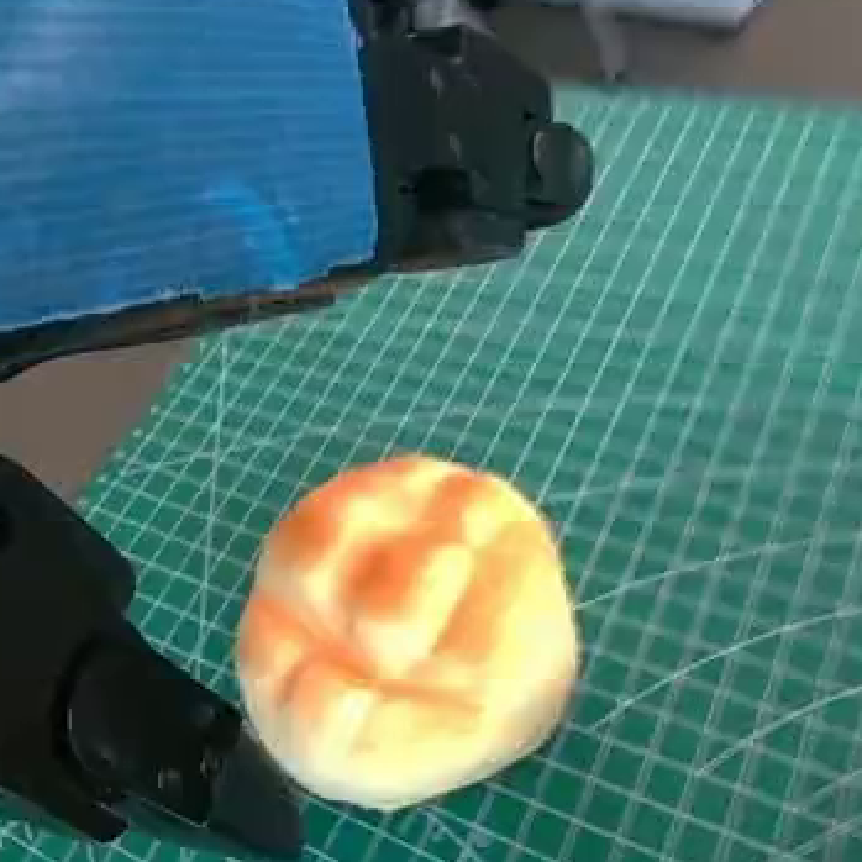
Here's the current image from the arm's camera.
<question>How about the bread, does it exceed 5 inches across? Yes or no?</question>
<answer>no</answer>
